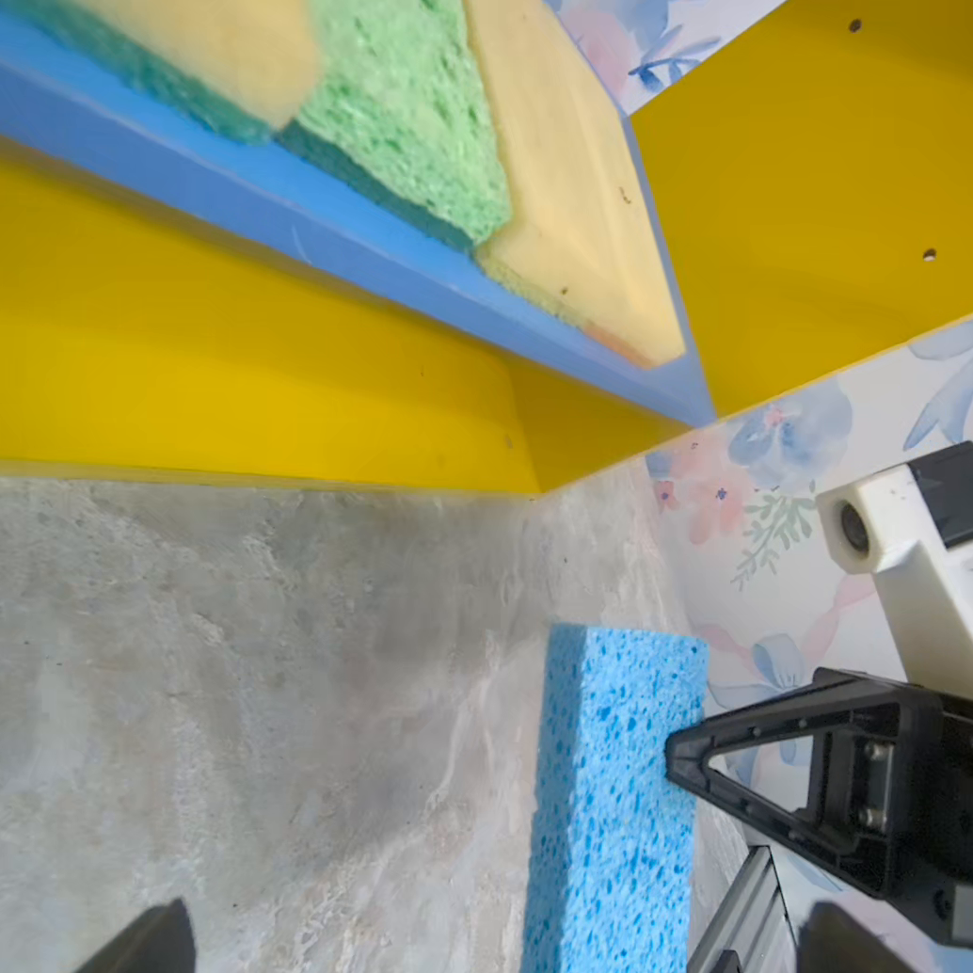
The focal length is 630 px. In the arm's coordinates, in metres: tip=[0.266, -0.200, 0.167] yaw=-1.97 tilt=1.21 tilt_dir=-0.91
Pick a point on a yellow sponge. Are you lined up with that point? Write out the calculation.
Yellow sponge: pixel (574, 252)
Going straight down, the gripper lands at: (47, 946)
Offset right in the picture: about 0.033 m
Offset up in the picture: about 0.174 m
Picture right, in the arm's axes = (cos(yaw), sin(yaw)) = (cos(-1.97), sin(-1.97)) = (-0.389, -0.921)
Picture up, in the arm's axes = (-sin(yaw), cos(yaw)) = (0.921, -0.389)
Move = offset right * picture right + offset up * picture up = 0.033 * (-0.389, -0.921) + 0.174 * (0.921, -0.389) = (0.147, -0.098) m
Goal = tip + move = (0.266, -0.200) + (0.147, -0.098) = (0.413, -0.298) m
Length of the move = sqrt(0.147^2 + (-0.098)^2) = 0.177 m
Lined up (within 0.02 m)? 0.177 >= 0.02, so no
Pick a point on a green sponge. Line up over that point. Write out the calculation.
Green sponge: pixel (391, 123)
Going straight down, the gripper lands at: (47, 946)
Offset right in the picture: about -0.039 m (as if seen from straight overhead; perspective puts the point's pixel right of the landing spot)
Offset up in the picture: about 0.138 m
Picture right, in the arm's axes = (cos(yaw), sin(yaw)) = (cos(-1.97), sin(-1.97)) = (-0.389, -0.921)
Picture up, in the arm's axes = (-sin(yaw), cos(yaw)) = (0.921, -0.389)
Move = offset right * picture right + offset up * picture up = -0.039 * (-0.389, -0.921) + 0.138 * (0.921, -0.389) = (0.142, -0.018) m
Goal = tip + move = (0.266, -0.200) + (0.142, -0.018) = (0.408, -0.218) m
Length of the move = sqrt(0.142^2 + (-0.018)^2) = 0.143 m
Lined up to begin with (within 0.02 m)? 0.143 >= 0.02, so no
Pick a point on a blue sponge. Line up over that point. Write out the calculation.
Blue sponge: pixel (605, 947)
Going straight down, the gripper lands at: (47, 946)
Offset right in the picture: about 0.116 m
Offset up in the picture: about -0.003 m
Picture right, in the arm's axes = (cos(yaw), sin(yaw)) = (cos(-1.97), sin(-1.97)) = (-0.389, -0.921)
Picture up, in the arm's axes = (-sin(yaw), cos(yaw)) = (0.921, -0.389)
Move = offset right * picture right + offset up * picture up = 0.116 * (-0.389, -0.921) + (-0.003) * (0.921, -0.389) = (-0.048, -0.106) m
Goal = tip + move = (0.266, -0.200) + (-0.048, -0.106) = (0.218, -0.306) m
Length of the move = sqrt((-0.048)^2 + (-0.106)^2) = 0.116 m
Lined up to begin with (within 0.02 m)? 0.116 >= 0.02, so no
